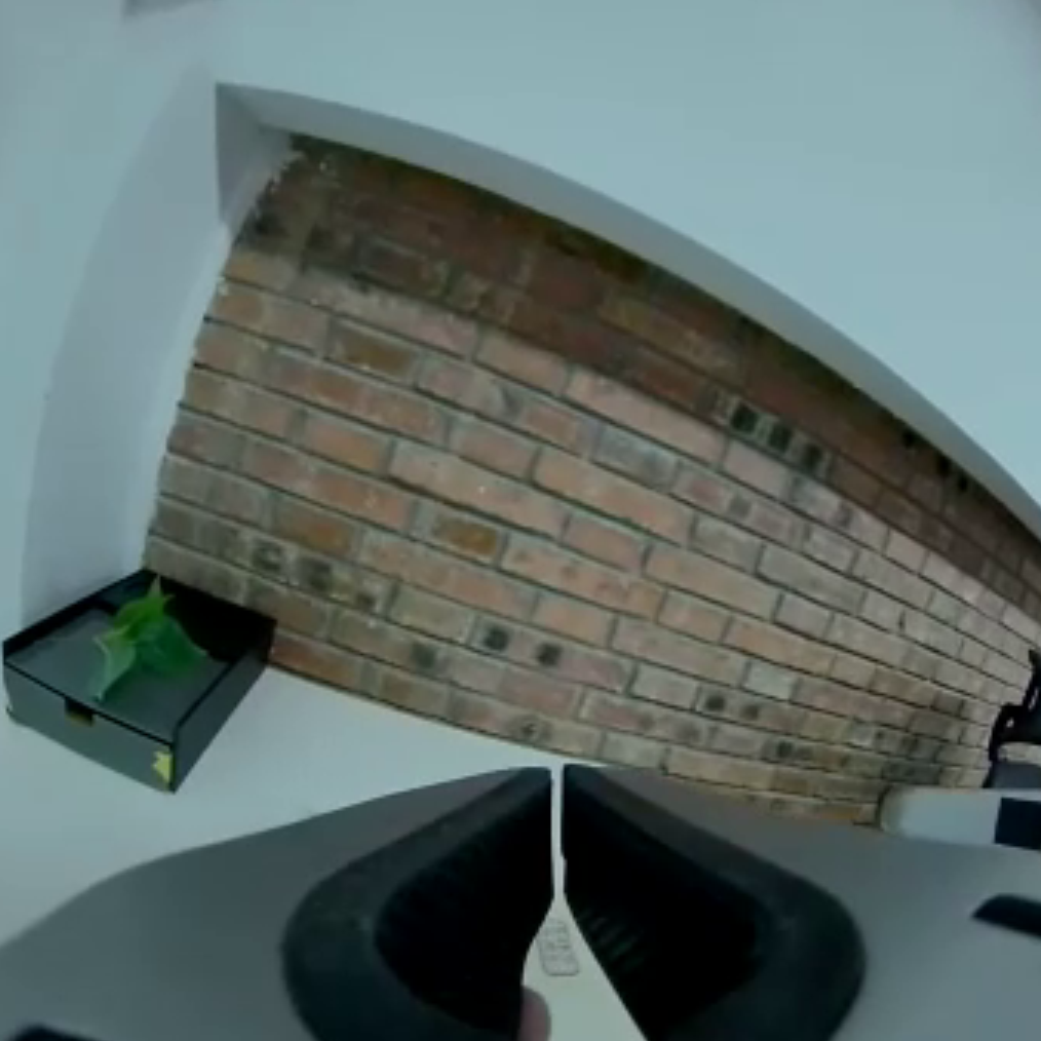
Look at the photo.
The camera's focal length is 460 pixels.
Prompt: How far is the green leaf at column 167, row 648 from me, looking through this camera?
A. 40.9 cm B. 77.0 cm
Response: A

